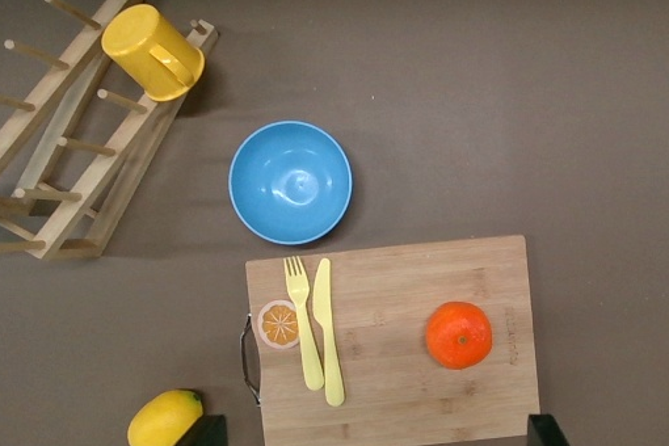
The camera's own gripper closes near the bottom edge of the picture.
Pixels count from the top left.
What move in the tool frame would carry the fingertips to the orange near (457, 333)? It's 2.3 in right, 3.0 in down and 14.6 in forward in the gripper's frame.
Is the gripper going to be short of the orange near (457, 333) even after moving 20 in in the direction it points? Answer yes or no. No
